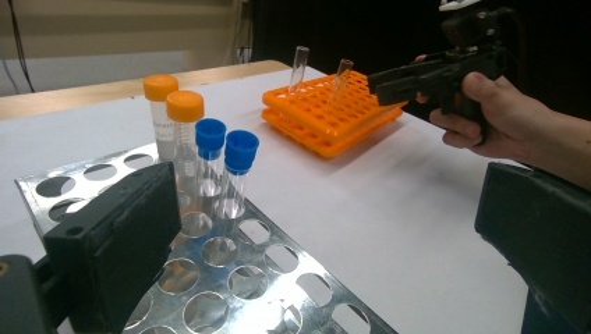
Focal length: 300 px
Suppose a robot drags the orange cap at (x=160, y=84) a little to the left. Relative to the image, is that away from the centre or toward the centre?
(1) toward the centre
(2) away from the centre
(2) away from the centre
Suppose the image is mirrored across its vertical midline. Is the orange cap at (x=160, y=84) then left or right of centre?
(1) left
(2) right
(2) right
